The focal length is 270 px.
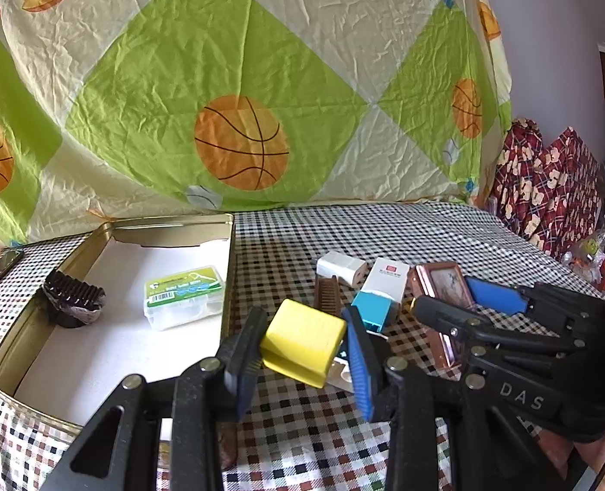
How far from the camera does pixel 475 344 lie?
96 millimetres

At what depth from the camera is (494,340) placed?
0.09 metres

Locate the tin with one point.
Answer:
(227, 272)

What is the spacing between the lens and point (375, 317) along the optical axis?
201mm

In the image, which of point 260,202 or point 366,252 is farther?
point 260,202

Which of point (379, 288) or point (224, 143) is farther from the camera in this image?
point (224, 143)

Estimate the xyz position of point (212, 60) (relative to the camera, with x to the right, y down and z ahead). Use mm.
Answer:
(-135, -278, 309)

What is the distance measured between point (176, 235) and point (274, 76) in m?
0.28

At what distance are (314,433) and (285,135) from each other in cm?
40.4

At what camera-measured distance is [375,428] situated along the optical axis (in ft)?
0.46

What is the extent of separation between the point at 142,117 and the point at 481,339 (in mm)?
453

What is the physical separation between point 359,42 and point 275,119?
22.3cm

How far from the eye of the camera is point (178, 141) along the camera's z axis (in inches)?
13.79

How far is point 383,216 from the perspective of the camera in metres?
0.48

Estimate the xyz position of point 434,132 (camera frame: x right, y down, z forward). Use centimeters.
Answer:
(29.7, -25.6, 50.4)

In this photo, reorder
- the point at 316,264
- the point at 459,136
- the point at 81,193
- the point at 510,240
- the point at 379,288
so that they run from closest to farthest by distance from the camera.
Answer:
the point at 379,288 → the point at 316,264 → the point at 81,193 → the point at 510,240 → the point at 459,136

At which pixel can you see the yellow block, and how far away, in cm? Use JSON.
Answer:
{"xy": [305, 343], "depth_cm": 9.6}

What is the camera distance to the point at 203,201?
0.43 m

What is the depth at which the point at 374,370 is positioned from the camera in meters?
0.07
